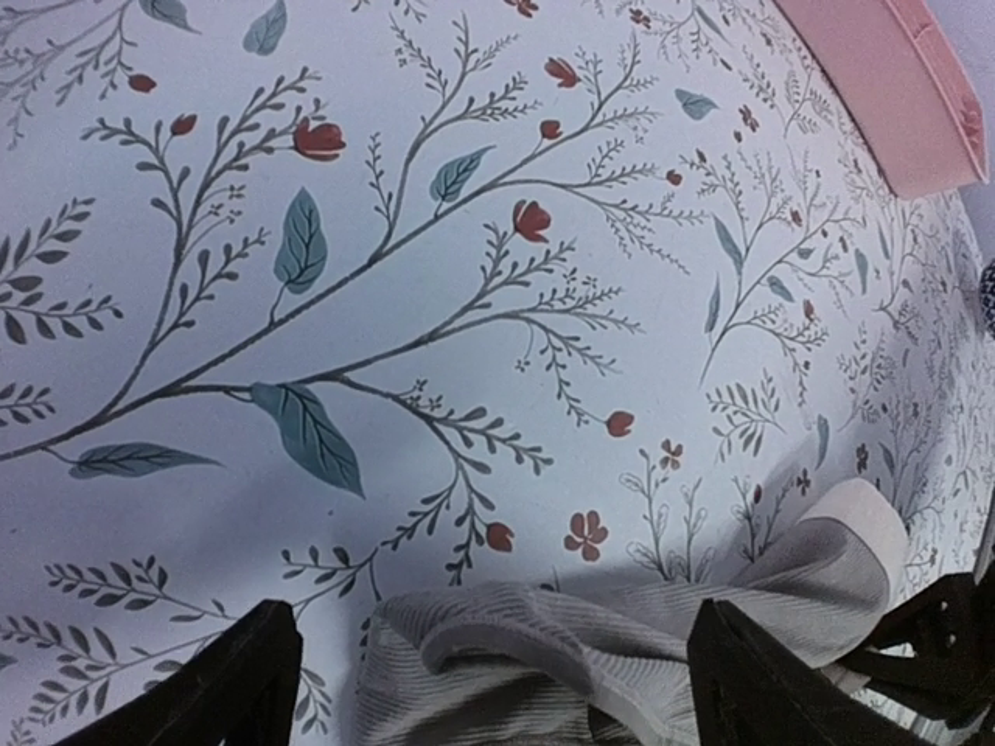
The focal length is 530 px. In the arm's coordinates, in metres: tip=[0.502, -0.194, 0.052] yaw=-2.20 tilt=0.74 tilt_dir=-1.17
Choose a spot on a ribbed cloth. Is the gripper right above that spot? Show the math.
Ribbed cloth: pixel (509, 664)
Spot straight below the gripper: (424, 583)
Error right in the image ≈ 0.018 m
Error up in the image ≈ -0.021 m
Image right, in the arm's axes = (cos(yaw), sin(yaw)) = (cos(-2.20), sin(-2.20)) = (-0.589, -0.808)
Image up, in the arm's axes = (-sin(yaw), cos(yaw)) = (0.808, -0.589)
Move = error right × image right + error up × image up = 0.018 × (-0.589, -0.808) + (-0.021) × (0.808, -0.589) = (-0.028, -0.002) m
Target = tip + move = (0.502, -0.194) + (-0.028, -0.002) = (0.474, -0.196) m
Distance to move = √((-0.028)² + (-0.002)²) = 0.028 m
Lined up (within 0.02 m)? 0.028 ≥ 0.02, so no
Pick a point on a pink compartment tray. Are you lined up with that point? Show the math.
Pink compartment tray: pixel (890, 61)
Spot straight below the gripper: (424, 583)
Error right in the image ≈ 0.314 m
Error up in the image ≈ 0.296 m
Image right, in the arm's axes = (cos(yaw), sin(yaw)) = (cos(-2.20), sin(-2.20)) = (-0.589, -0.808)
Image up, in the arm's axes = (-sin(yaw), cos(yaw)) = (0.808, -0.589)
Move = error right × image right + error up × image up = 0.314 × (-0.589, -0.808) + 0.296 × (0.808, -0.589) = (0.054, -0.428) m
Target = tip + move = (0.502, -0.194) + (0.054, -0.428) = (0.556, -0.622) m
Distance to move = √(0.054² + (-0.428)²) = 0.431 m
Lined up (within 0.02 m)? 0.431 ≥ 0.02, so no
